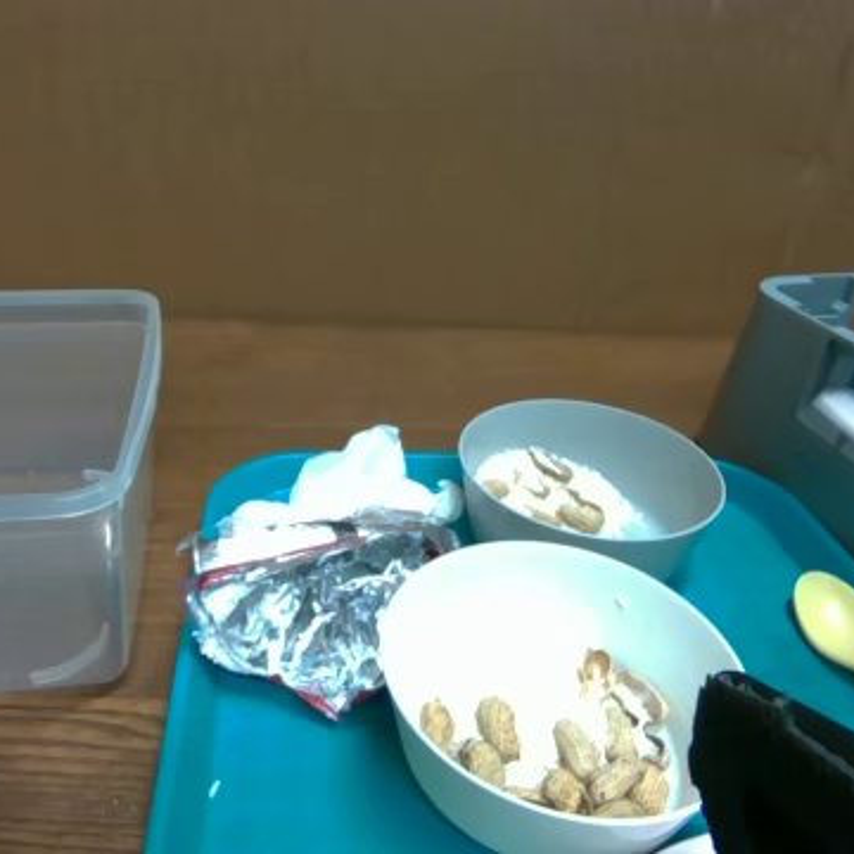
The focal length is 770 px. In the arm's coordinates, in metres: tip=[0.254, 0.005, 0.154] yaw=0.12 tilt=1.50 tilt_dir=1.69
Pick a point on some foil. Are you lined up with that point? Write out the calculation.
Foil: at (292, 584)
Going straight down, the gripper lands: below the image
Gap right in the image ≈ -0.009 m
Gap up in the image ≈ 0.169 m
Image right, in the arm's axes = (cos(yaw), sin(yaw)) = (cos(0.12), sin(0.12)) = (0.993, 0.120)
Image up, in the arm's axes = (-sin(yaw), cos(yaw)) = (-0.120, 0.993)
Move = gap right × image right + gap up × image up = -0.009 × (0.993, 0.120) + 0.169 × (-0.120, 0.993) = (-0.029, 0.167) m
Target = tip + move = (0.254, 0.005) + (-0.029, 0.167) = (0.225, 0.172) m
Distance to move = √((-0.029)² + 0.167²) = 0.169 m
Lined up (within 0.02 m)? 0.169 ≥ 0.02, so no
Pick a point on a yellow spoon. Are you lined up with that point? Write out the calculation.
Yellow spoon: at (845, 629)
Going straight down, the gripper lands: below the image
Gap right in the image ≈ 0.221 m
Gap up in the image ≈ 0.168 m
Image right, in the arm's axes = (cos(yaw), sin(yaw)) = (cos(0.12), sin(0.12)) = (0.993, 0.120)
Image up, in the arm's axes = (-sin(yaw), cos(yaw)) = (-0.120, 0.993)
Move = gap right × image right + gap up × image up = 0.221 × (0.993, 0.120) + 0.168 × (-0.120, 0.993) = (0.199, 0.193) m
Target = tip + move = (0.254, 0.005) + (0.199, 0.193) = (0.453, 0.198) m
Distance to move = √(0.199² + 0.193²) = 0.277 m
Lined up (within 0.02 m)? 0.277 ≥ 0.02, so no
